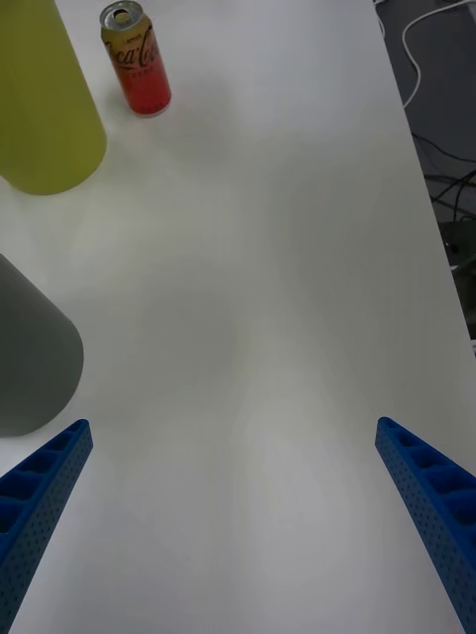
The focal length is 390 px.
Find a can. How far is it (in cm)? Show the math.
Position in the image: (131, 43)
Edges: (113, 67), (158, 48)
Size in pixels = sqrt((158 - 113)^2 + (67 - 48)^2) = 49 px
True size: about 6.2 cm
Distance = focal length * true size / size in pixels = 390 * 6.2 / 49 = 49.3 cm
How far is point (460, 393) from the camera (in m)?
0.382
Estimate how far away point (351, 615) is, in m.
0.335
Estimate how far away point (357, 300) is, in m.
0.427
